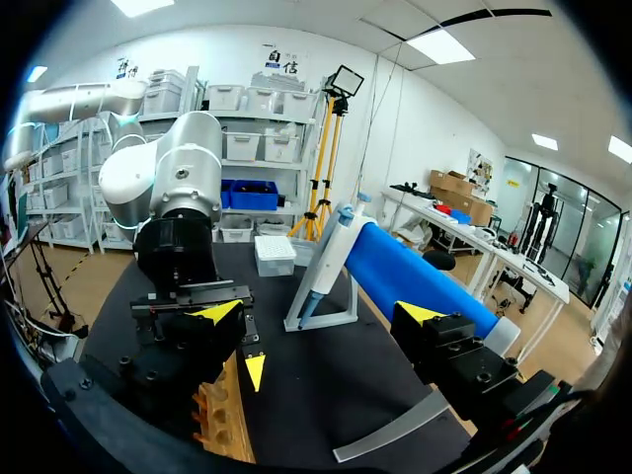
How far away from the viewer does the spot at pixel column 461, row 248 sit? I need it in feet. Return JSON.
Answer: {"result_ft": 8.9}
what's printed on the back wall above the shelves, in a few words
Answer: large dark Chinese characters
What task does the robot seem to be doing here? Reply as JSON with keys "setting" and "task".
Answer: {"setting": "lab-style workspace with a black-topped table", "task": "apparently handling lab equipment on the table, exact step unclear"}
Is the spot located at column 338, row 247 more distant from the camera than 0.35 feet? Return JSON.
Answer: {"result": true}
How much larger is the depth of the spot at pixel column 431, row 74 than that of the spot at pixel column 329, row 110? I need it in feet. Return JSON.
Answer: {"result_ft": 1.8}
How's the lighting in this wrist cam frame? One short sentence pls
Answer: The room is brightly and evenly lit by white ceiling lights.
